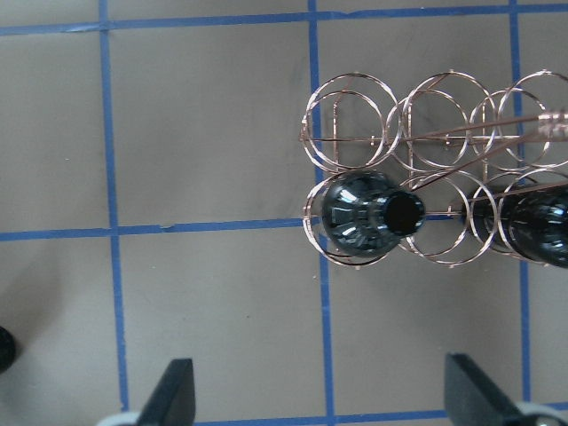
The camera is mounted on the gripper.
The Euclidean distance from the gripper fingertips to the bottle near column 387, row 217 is 9.8 centimetres.
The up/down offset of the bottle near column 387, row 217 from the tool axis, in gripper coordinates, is 5.0 centimetres up.
